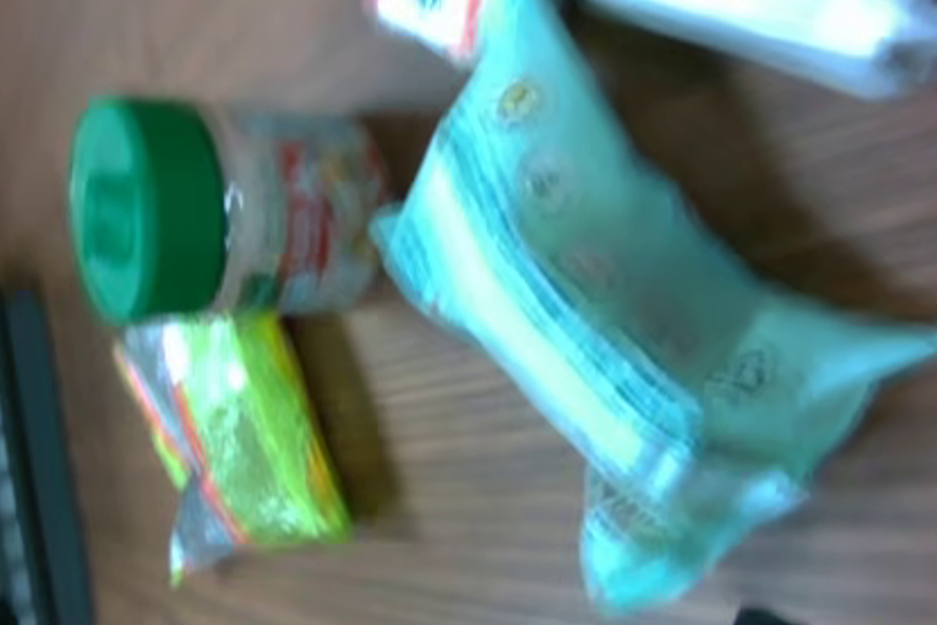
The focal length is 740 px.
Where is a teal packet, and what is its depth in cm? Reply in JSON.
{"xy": [702, 379], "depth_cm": 12.3}
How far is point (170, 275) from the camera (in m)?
0.195
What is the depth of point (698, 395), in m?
0.121
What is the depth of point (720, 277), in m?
0.134
